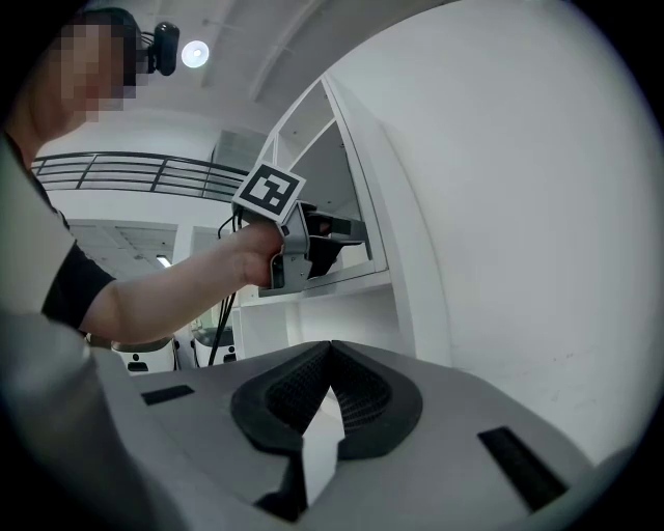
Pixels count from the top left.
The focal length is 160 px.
> Is it the spot at pixel (313, 135) or the spot at pixel (375, 213) that's closer to the camera?
The spot at pixel (375, 213).
> depth of the spot at pixel (394, 242)
Around 163 mm.
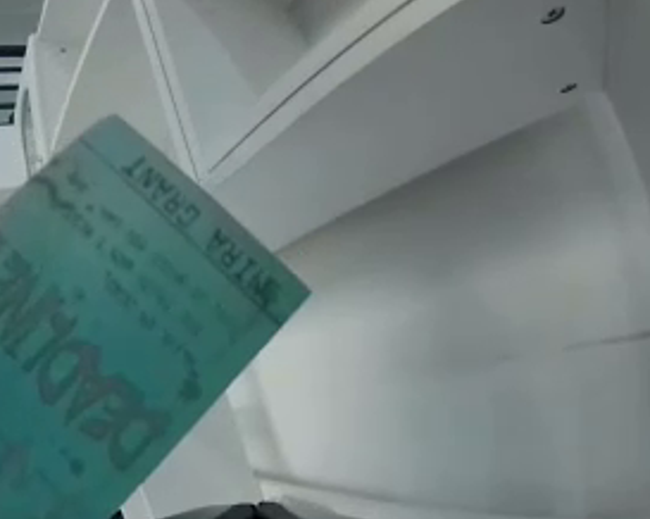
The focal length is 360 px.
> Is it the spot at pixel (394, 10) or the spot at pixel (553, 389) that's closer to the camera?
The spot at pixel (394, 10).
> depth of the spot at pixel (113, 284)
Around 173 mm.
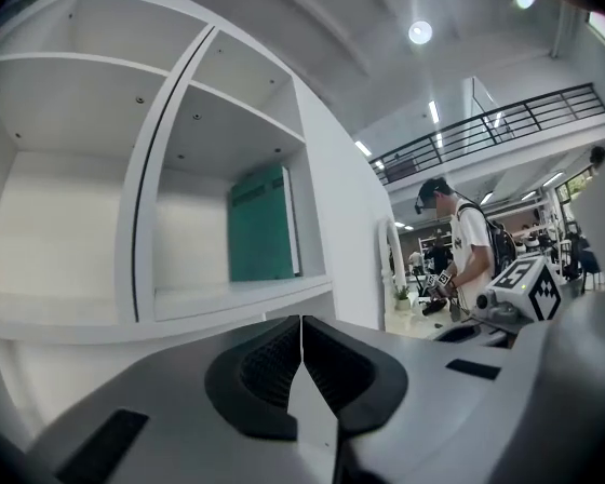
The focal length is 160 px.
> Is it the spot at pixel (214, 304) or the spot at pixel (263, 191) that's closer to the camera?
The spot at pixel (214, 304).
> depth of the spot at pixel (394, 101)
Around 2891 mm.
